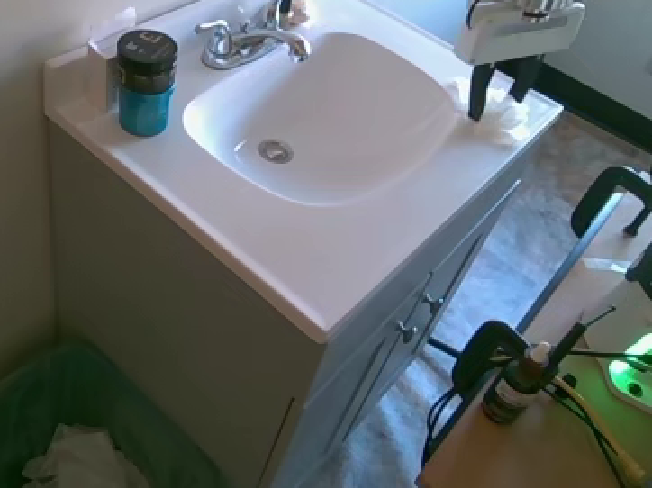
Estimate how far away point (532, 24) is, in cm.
93.5
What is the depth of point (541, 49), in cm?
96.6
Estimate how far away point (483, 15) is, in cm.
89.1
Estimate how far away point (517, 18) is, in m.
0.913
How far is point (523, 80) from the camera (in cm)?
101.1
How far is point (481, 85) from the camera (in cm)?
96.4
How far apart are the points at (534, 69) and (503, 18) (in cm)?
13.3
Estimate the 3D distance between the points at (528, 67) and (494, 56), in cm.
10.0
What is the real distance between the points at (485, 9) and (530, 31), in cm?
8.9
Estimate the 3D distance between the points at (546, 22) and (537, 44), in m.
0.030
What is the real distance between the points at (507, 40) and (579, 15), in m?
0.122
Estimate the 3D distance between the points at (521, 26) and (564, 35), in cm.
9.0
